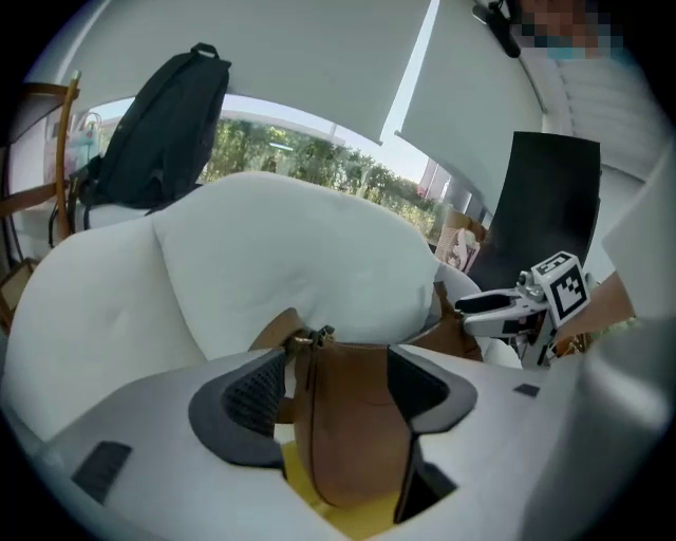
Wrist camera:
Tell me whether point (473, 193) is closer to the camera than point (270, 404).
no
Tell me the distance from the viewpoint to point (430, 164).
57.1 cm
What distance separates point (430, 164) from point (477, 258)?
44.9 cm
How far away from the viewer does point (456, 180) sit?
59.6 cm
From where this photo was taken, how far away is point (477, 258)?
49.2 cm
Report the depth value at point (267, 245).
17.4 cm
